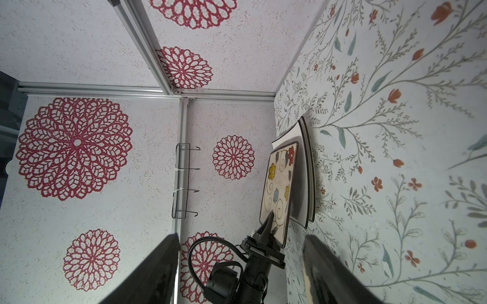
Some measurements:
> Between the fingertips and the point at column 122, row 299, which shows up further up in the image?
The fingertips
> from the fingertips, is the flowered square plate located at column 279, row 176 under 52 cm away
Yep
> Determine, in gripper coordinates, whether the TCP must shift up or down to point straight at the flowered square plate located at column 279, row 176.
Down
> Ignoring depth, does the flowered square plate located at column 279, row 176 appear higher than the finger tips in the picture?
Yep
